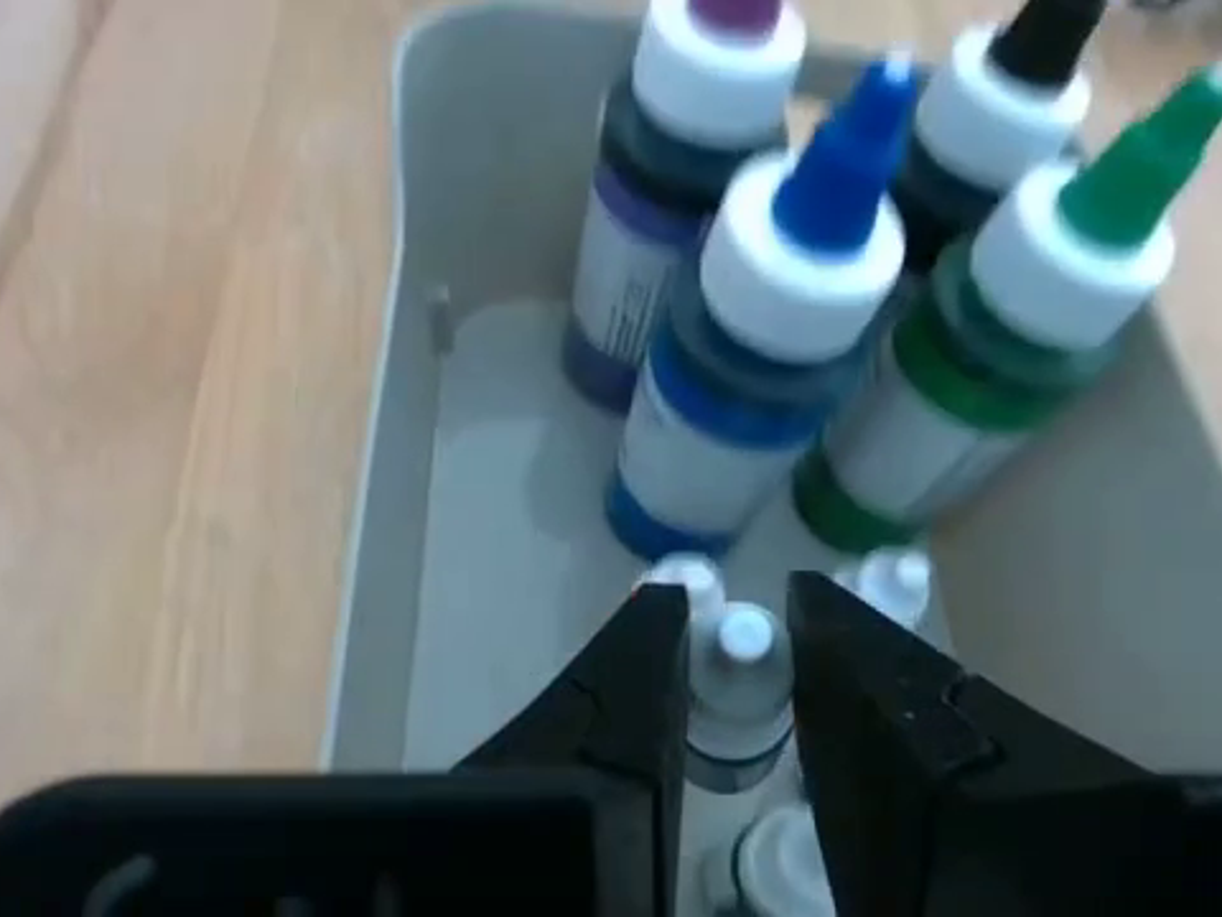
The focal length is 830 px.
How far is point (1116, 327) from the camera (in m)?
0.132
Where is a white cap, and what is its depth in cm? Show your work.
Pixel: (795, 301)
Opposite edges: (711, 227), (882, 300)
Size in the image = √((882 - 711)² + (300 - 227)²) = 186 px
Actual size ≈ 2.7 cm
Depth = focal length · actual size / size in the image = 830 · 2.7 / 186 = 12.0 cm
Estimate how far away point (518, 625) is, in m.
0.178
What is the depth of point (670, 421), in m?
0.146
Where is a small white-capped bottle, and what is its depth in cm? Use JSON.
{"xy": [739, 717], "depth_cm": 9.8}
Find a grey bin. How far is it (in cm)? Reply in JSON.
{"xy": [1118, 612], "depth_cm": 15.1}
